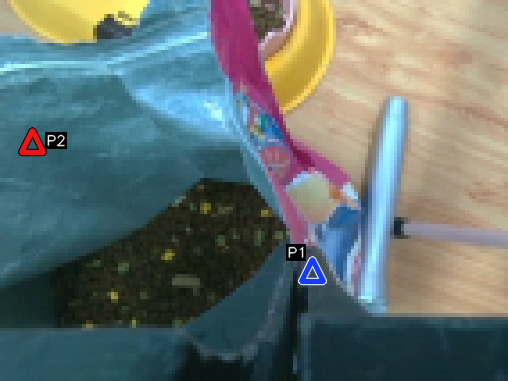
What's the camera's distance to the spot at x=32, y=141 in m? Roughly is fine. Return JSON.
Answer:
{"estimate_m": 0.23}
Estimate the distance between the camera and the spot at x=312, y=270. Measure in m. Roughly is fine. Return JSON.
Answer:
{"estimate_m": 0.11}
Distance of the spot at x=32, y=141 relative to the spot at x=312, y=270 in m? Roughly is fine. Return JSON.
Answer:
{"estimate_m": 0.18}
